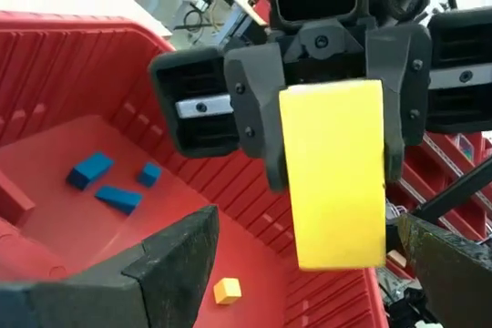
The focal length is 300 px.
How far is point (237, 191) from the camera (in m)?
0.604
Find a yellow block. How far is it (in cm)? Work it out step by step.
Position in the image: (330, 110)
Edge pixels: (330, 83), (337, 268)
Size in pixels = sqrt((337 - 330)^2 + (268 - 83)^2) = 185 px
Physical size ≈ 6.0 cm
Distance from the camera = focal length * physical size / size in pixels = 300 * 6.0 / 185 = 9.7 cm
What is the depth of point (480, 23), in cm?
14.0
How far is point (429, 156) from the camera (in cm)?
211.3
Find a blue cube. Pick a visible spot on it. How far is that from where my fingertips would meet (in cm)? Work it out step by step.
Where the fingertips would meet: pixel (306, 218), depth ≈ 11.0 cm
Blue cube: pixel (150, 173), depth ≈ 53.5 cm
Ahead = object depth - fingertip depth = 53.5 - 11.0 = 42.5 cm
Right of the fingertips ≈ -24.4 cm
Down from the fingertips ≈ -0.7 cm
Total distance = sqrt(ahead^2 + right^2 + down^2) = sqrt(42.5^2 + (-24.4)^2 + (-0.7)^2) = 49.0 cm
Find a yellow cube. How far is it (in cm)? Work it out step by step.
Position in the image: (227, 287)
Edge pixels: (213, 291), (240, 291)
Size in pixels = 240 - 213 = 27 px
Physical size ≈ 4.5 cm
Distance from the camera = focal length * physical size / size in pixels = 300 * 4.5 / 27 = 50.0 cm
